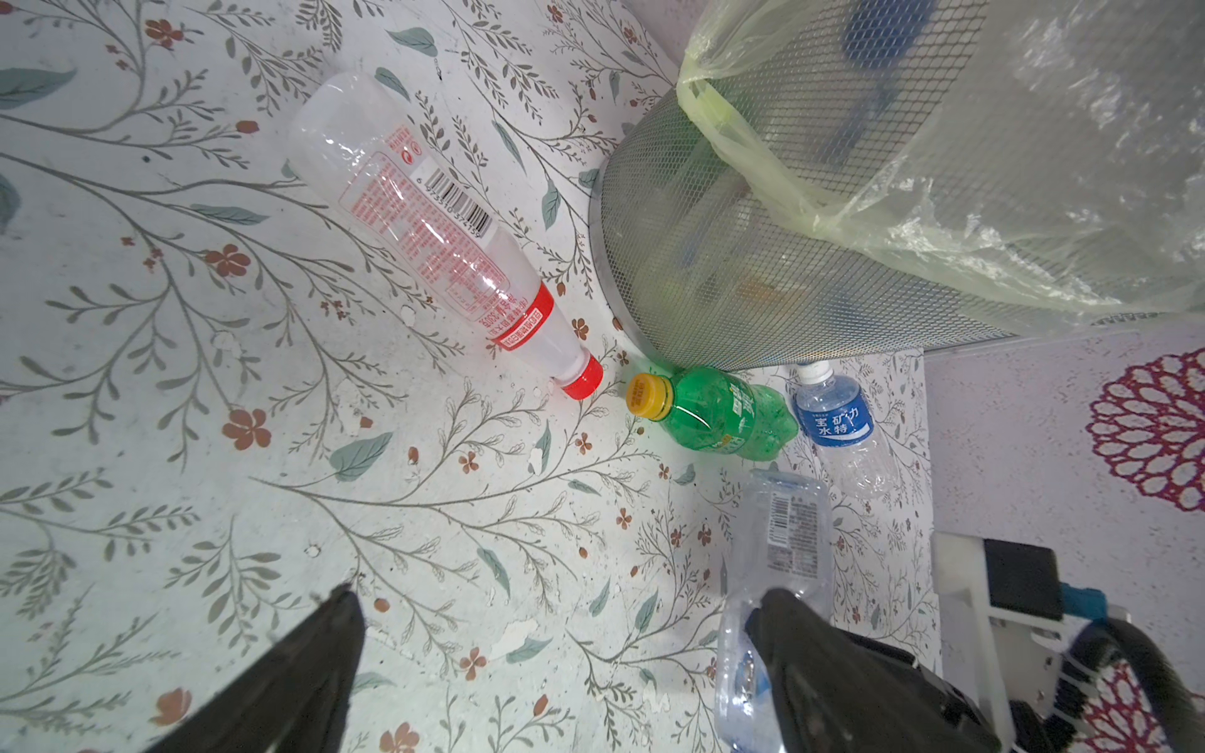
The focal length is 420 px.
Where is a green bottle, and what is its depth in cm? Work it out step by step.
Location: (722, 414)
Opposite edges: (705, 450), (720, 370)
Apparent span = sqrt((720 - 705)**2 + (450 - 370)**2) = 81 px
Real span ~ 5.8 cm
Depth = focal length * real span / apparent span = 420 * 5.8 / 81 = 30.1 cm
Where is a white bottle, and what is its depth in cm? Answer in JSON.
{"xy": [358, 155], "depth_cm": 18.1}
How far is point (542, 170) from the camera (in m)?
0.316
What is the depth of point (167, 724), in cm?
16.6
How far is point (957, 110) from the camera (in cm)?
13.9
